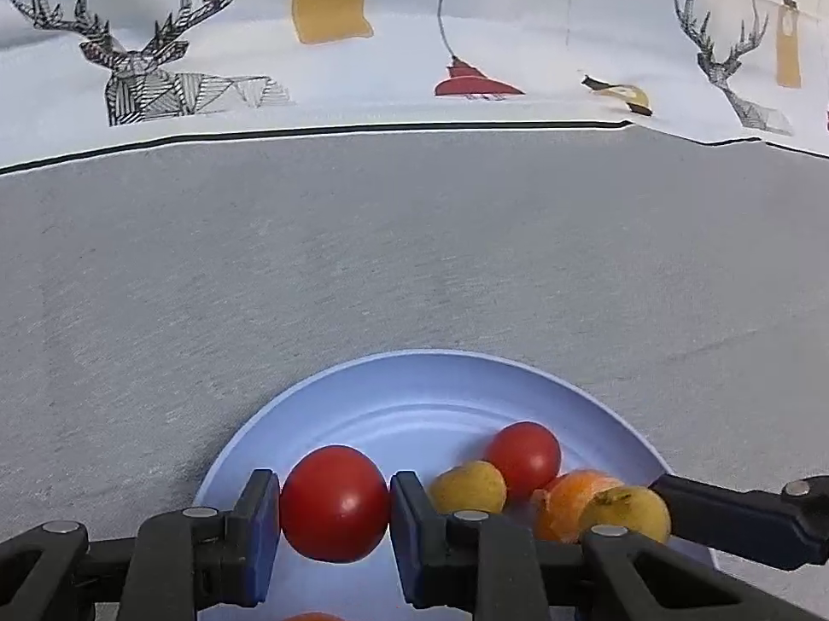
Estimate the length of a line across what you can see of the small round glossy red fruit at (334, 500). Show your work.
Real size ≈ 2.7 cm
Edge pixels: (334, 445), (334, 561)
Apparent size = 561 - 445 = 116 px
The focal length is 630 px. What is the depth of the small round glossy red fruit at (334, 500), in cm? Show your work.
Depth = focal length · real size / apparent size = 630 · 2.7 / 116 = 14.7 cm
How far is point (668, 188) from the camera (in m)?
0.421
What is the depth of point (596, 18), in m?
0.526
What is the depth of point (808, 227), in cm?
44.2
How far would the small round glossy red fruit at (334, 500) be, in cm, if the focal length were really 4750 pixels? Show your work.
Depth = focal length · real size / apparent size = 4750 · 2.7 / 116 = 110.6 cm
